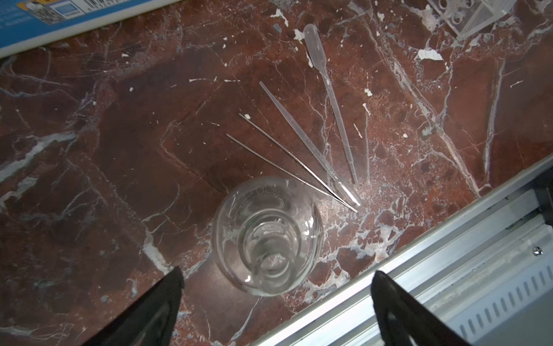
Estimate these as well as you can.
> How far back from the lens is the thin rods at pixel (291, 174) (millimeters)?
It's about 179 millimetres away.
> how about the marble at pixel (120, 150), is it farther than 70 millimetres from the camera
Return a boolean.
True
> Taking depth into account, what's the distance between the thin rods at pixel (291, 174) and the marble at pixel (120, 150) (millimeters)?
Best guess: 148 millimetres.
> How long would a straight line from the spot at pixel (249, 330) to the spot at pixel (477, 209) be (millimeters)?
It's about 264 millimetres.
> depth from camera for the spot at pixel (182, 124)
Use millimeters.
Roughly 169 millimetres.
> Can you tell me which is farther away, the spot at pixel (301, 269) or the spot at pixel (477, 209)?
The spot at pixel (477, 209) is the farther one.
